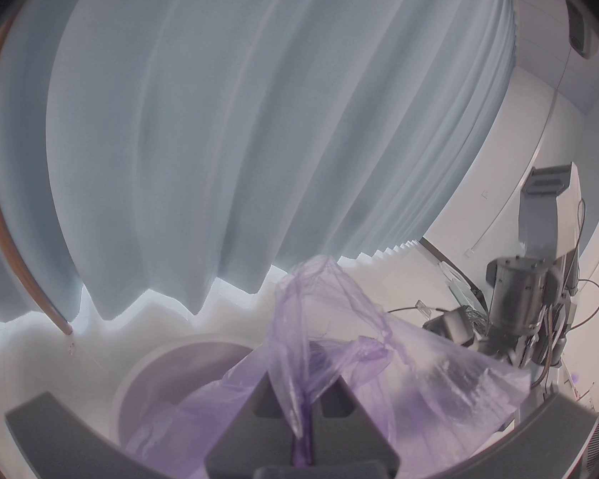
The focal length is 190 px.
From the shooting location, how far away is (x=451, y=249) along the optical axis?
5.639 ft

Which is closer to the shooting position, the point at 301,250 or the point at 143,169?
the point at 143,169

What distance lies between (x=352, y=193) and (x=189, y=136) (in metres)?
0.382

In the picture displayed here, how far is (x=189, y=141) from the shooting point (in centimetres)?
19.6

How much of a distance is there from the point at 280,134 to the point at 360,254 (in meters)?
0.931

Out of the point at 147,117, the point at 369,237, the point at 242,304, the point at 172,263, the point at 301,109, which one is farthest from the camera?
the point at 369,237

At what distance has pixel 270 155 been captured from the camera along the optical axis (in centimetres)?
27.0

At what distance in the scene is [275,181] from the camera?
0.289m

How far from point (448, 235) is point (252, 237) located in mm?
2223

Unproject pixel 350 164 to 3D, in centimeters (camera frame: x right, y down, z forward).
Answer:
(12.7, -18.8, 44.2)

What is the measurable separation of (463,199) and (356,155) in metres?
1.980

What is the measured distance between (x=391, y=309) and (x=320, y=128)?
2.772ft

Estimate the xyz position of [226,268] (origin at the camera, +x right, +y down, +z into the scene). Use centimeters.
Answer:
(-17.0, 6.6, 41.0)

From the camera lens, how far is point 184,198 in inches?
9.46

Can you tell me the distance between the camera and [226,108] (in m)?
0.182

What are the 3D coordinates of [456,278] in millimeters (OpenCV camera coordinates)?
(1560, 364, 1472)

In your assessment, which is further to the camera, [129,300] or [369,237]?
[369,237]

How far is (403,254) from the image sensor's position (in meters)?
1.406

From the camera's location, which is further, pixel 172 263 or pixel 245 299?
pixel 245 299

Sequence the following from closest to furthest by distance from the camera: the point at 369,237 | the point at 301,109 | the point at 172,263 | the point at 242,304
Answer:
1. the point at 301,109
2. the point at 172,263
3. the point at 242,304
4. the point at 369,237

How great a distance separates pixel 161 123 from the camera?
0.581 feet

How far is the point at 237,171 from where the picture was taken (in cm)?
28.3

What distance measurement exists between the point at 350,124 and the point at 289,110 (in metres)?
0.231
